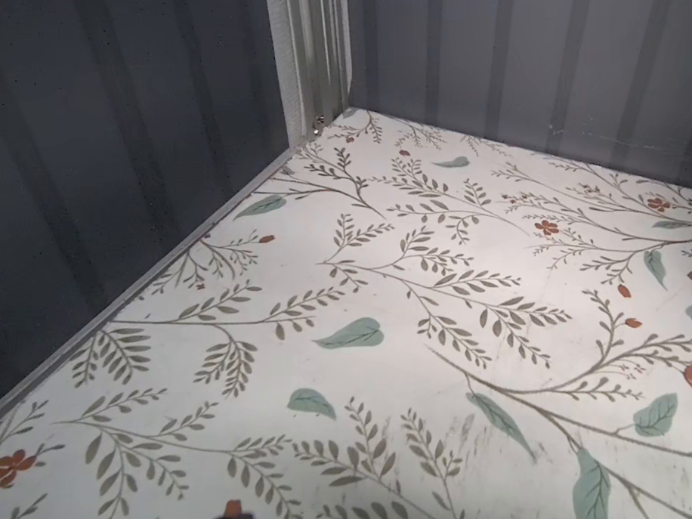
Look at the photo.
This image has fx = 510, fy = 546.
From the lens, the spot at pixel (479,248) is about 306 millimetres away.
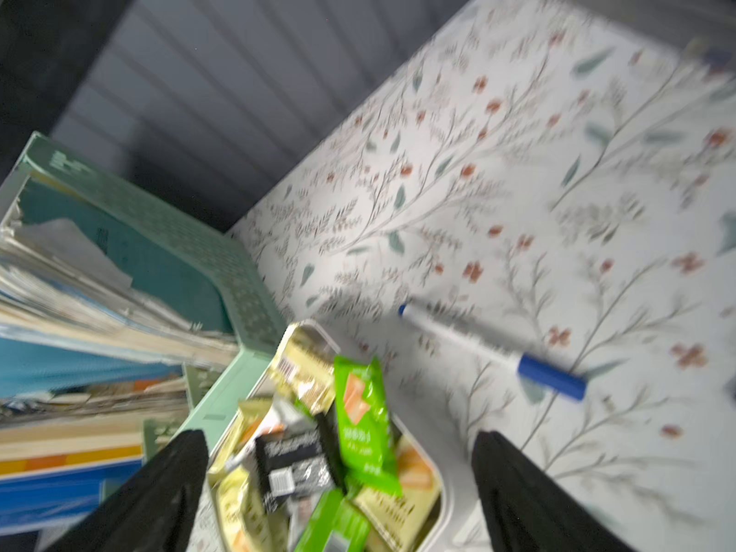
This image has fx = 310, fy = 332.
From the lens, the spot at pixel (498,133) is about 323 millimetres away.
